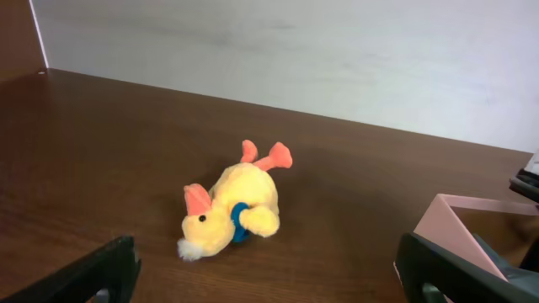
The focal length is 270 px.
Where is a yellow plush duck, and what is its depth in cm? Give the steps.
Location: (237, 209)
Opposite edges: (184, 196), (277, 206)
Size in pixels = sqrt((277 - 184)^2 + (206 - 196)^2) = 94 px
Physical size: about 9.6 cm
Depth = focal length * physical size / size in pixels = 270 * 9.6 / 94 = 27.6 cm
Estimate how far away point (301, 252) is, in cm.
29.3
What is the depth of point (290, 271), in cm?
27.1
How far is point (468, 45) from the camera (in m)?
0.52
